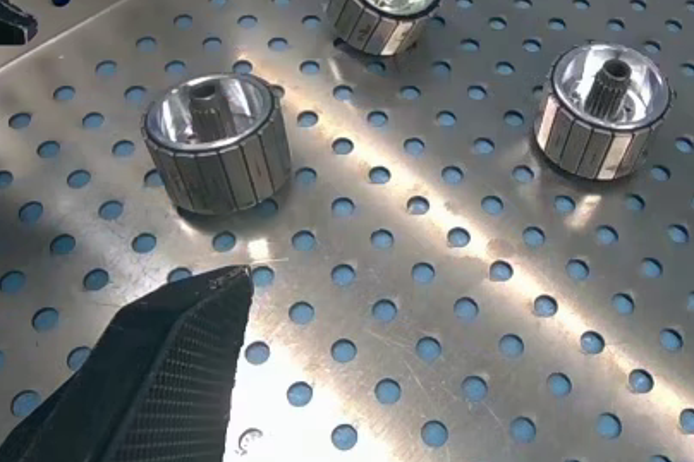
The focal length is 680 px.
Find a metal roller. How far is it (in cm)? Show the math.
Position in the image: (215, 131)
Endpoints: (200, 77), (233, 210)
Apparent span = sqrt((233 - 200)**2 + (210 - 77)**2) = 137 px
Actual span ~ 4.0 cm
Depth = focal length * actual span / apparent span = 680 * 4.0 / 137 = 19.9 cm
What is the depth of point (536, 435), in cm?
17.3
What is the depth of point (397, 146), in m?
0.218
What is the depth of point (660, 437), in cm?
17.6
